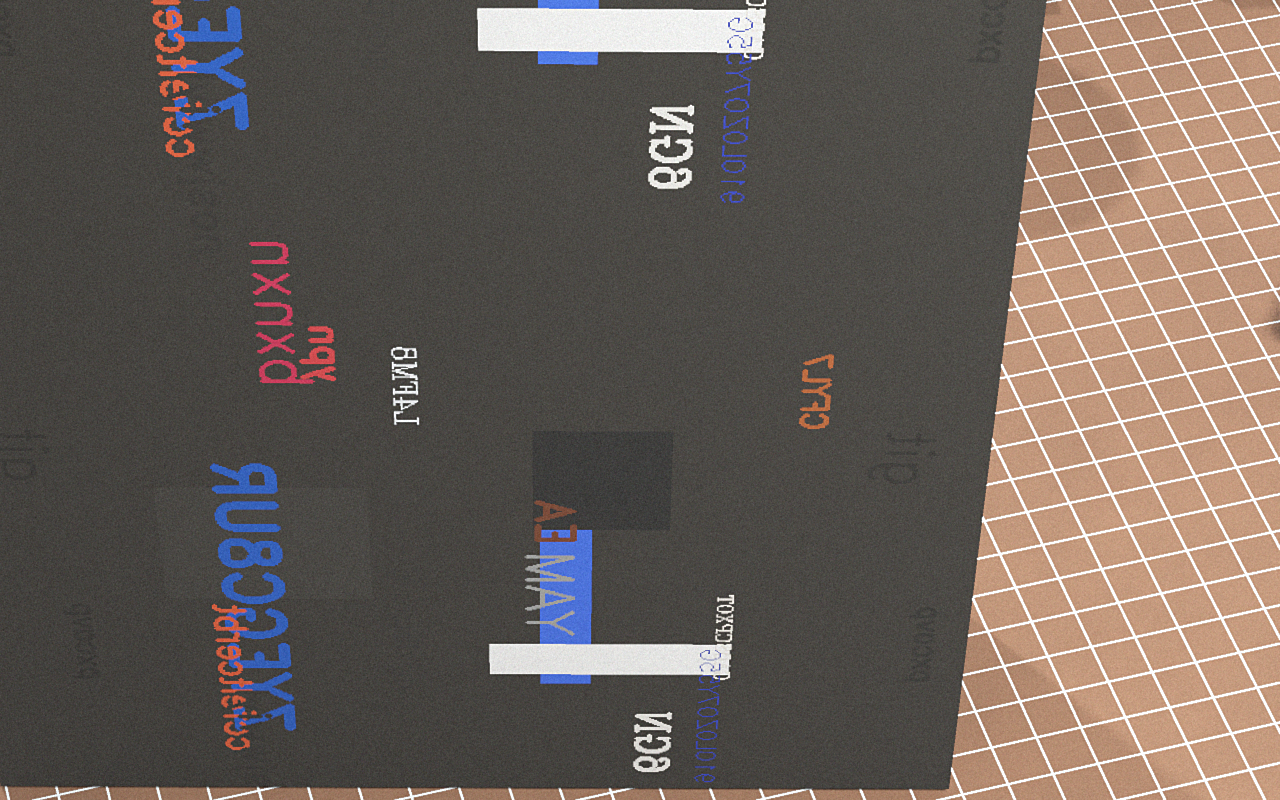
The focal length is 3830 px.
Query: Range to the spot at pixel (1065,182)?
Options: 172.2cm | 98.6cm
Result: 98.6cm
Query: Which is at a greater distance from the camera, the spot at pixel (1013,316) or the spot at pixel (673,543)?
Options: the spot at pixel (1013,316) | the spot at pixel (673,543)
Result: the spot at pixel (1013,316)
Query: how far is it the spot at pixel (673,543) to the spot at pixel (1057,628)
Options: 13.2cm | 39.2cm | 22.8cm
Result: 13.2cm
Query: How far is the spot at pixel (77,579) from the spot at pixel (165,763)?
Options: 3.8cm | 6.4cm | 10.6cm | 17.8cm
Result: 6.4cm
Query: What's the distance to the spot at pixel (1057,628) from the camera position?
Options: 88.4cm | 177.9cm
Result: 88.4cm
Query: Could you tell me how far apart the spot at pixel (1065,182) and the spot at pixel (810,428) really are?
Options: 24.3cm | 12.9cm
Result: 24.3cm
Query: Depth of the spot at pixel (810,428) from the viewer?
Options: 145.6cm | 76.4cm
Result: 76.4cm
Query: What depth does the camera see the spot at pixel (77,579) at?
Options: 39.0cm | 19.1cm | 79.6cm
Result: 79.6cm
